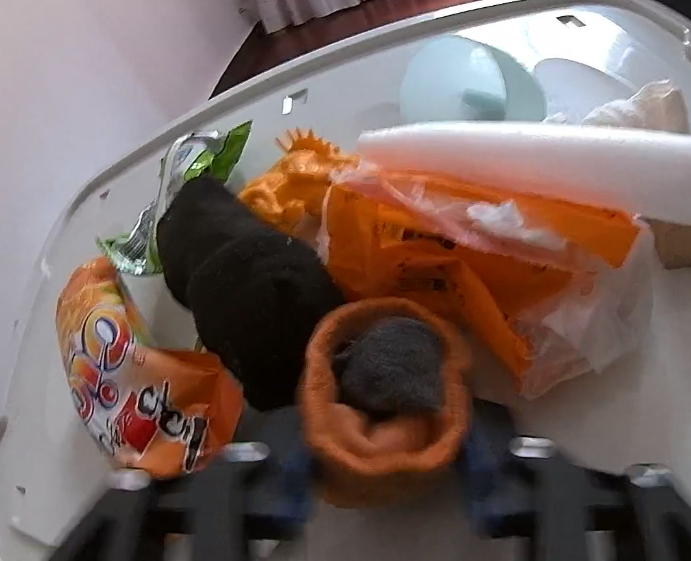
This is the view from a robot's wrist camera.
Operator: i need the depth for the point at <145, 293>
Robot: approximately 22.7 cm
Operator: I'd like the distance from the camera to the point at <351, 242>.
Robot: approximately 12.3 cm
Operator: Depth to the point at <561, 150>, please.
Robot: approximately 9.3 cm
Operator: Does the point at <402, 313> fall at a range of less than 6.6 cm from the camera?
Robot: no
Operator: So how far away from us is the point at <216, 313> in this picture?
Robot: approximately 11.5 cm
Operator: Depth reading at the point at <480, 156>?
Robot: approximately 10.7 cm
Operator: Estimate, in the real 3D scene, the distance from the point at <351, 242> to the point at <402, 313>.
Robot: approximately 2.9 cm
